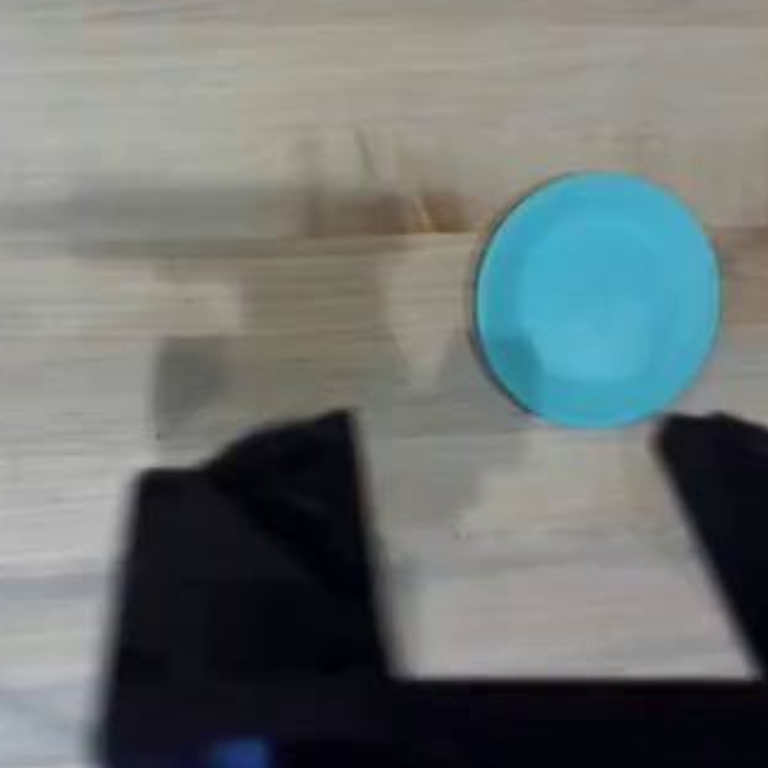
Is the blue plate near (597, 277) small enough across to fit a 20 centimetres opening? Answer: Yes.
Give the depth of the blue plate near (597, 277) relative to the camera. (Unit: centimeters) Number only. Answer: 40.1
